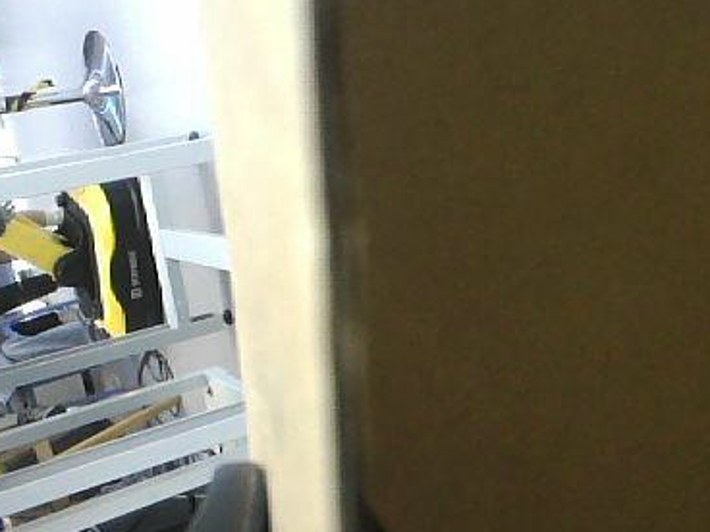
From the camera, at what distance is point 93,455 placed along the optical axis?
1601mm

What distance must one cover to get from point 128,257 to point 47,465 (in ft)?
4.579

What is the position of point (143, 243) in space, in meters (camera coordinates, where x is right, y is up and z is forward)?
(-0.645, 0.068, 2.872)

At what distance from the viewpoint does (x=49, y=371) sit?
2.400 meters

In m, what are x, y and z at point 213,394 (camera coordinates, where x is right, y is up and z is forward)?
(-0.380, -0.346, 2.533)

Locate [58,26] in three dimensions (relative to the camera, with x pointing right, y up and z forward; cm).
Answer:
(-104.7, 85.2, 333.1)

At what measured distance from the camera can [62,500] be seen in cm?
166.2

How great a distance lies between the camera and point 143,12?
2.674 m

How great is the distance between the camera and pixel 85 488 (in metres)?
1.646

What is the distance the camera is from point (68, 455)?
63.40 inches

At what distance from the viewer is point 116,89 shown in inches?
117.59

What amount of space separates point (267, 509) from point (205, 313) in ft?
8.911

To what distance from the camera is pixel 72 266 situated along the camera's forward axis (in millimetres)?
3128

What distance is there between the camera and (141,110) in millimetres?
2856

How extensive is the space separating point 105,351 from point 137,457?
3.136 ft

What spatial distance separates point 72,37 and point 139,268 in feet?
3.041
